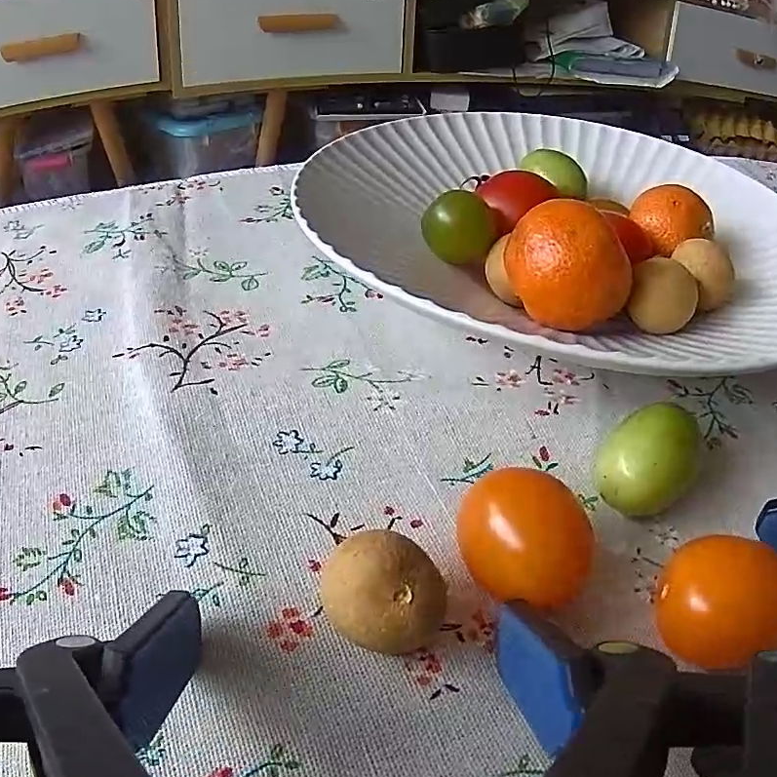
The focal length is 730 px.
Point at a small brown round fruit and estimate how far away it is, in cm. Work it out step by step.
Location: (381, 588)
Endpoints: (323, 567), (444, 616)
Span in the image = sqrt((444 - 323)**2 + (616 - 567)**2) = 131 px
True span ~ 2.7 cm
Depth = focal length * true span / span in the image = 730 * 2.7 / 131 = 15.0 cm
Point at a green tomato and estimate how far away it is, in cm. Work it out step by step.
Location: (457, 223)
Endpoints: (435, 201), (485, 256)
Span in the image = sqrt((485 - 435)**2 + (256 - 201)**2) = 74 px
True span ~ 2.6 cm
Depth = focal length * true span / span in the image = 730 * 2.6 / 74 = 25.6 cm
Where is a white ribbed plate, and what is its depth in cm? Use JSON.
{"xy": [360, 197], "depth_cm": 26.2}
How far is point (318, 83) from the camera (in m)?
1.04
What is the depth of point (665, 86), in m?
1.12
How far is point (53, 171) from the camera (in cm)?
104.8
